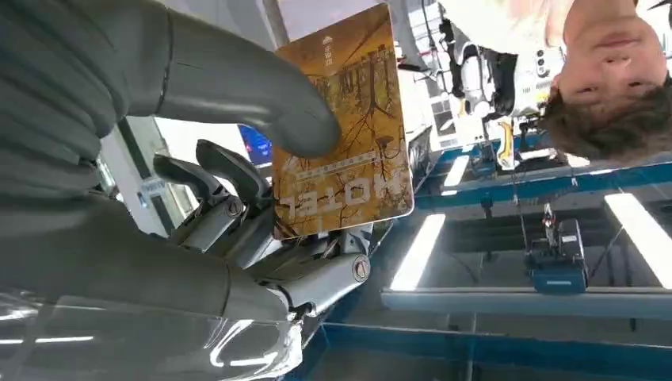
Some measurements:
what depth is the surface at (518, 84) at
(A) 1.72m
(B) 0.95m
A
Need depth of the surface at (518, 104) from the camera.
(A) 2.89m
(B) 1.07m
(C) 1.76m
C
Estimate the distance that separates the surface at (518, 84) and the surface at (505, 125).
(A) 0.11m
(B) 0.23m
B
